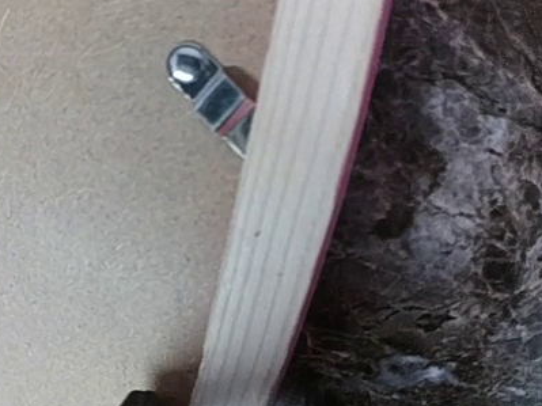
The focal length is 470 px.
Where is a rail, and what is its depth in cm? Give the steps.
Position in the image: (303, 160)
Opposite edges: (244, 163), (345, 184)
Apparent size = √((345 - 244)² + (184 - 163)²) = 103 px
True size ≈ 1.6 cm
Distance = focal length × true size / apparent size = 470 × 1.6 / 103 = 7.3 cm
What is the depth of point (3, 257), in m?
0.105
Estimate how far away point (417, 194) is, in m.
0.078
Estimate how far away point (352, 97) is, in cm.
6.6
